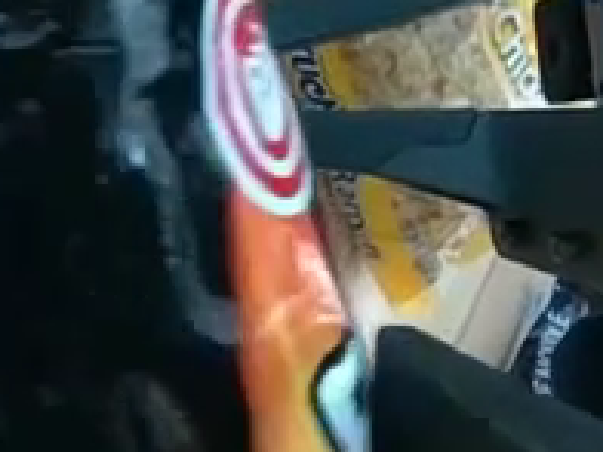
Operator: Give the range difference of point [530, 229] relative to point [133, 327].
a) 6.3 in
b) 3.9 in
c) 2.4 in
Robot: b) 3.9 in
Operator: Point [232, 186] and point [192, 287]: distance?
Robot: 0.4 in
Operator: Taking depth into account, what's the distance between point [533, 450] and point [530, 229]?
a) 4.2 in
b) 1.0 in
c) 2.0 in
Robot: a) 4.2 in
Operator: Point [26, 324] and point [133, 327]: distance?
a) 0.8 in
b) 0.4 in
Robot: b) 0.4 in
